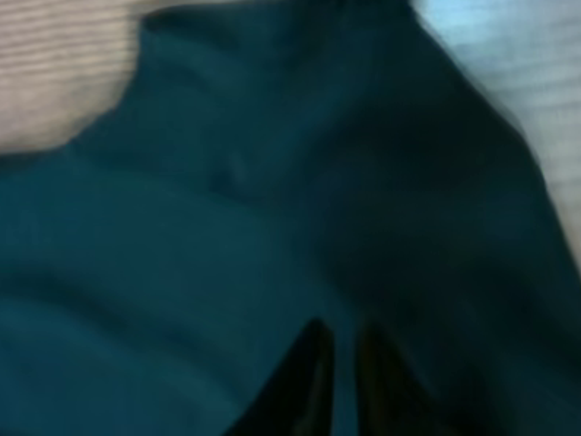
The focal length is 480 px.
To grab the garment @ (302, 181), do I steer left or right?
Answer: My answer: left.
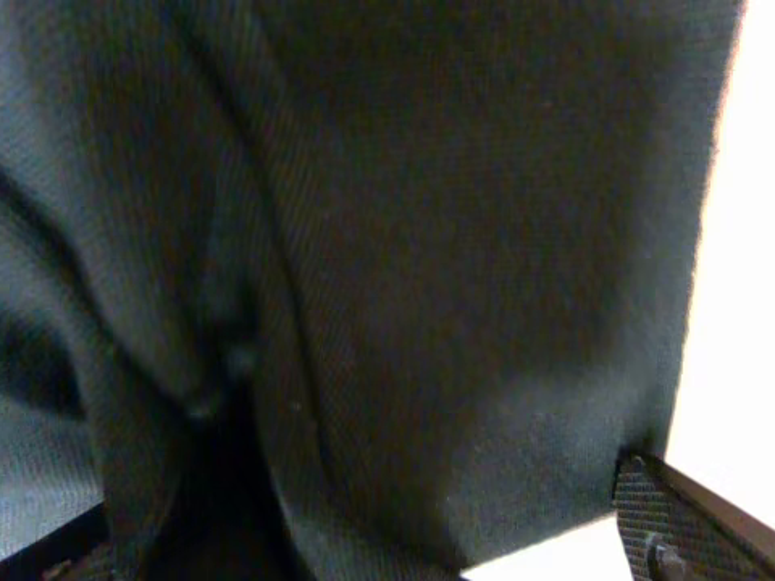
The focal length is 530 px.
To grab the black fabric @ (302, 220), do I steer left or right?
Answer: My answer: left.
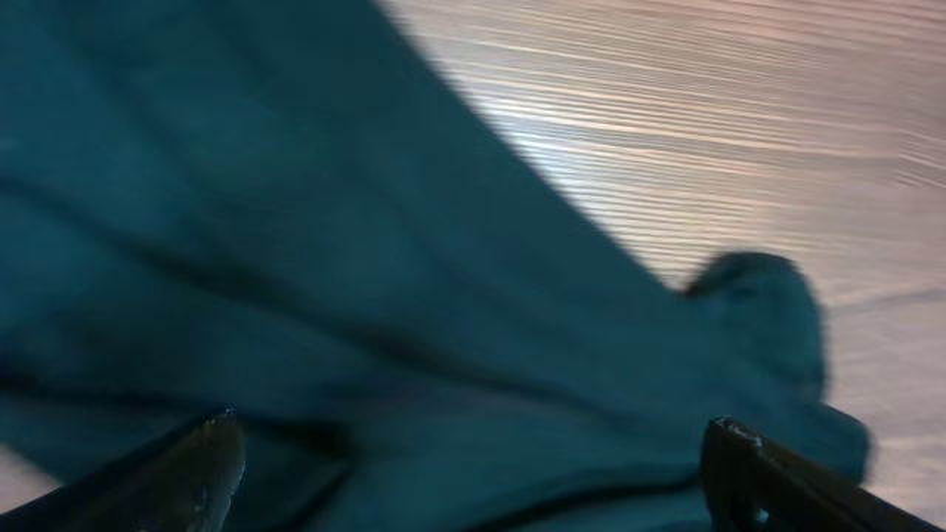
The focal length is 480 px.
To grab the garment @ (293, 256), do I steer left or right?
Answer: My answer: left.
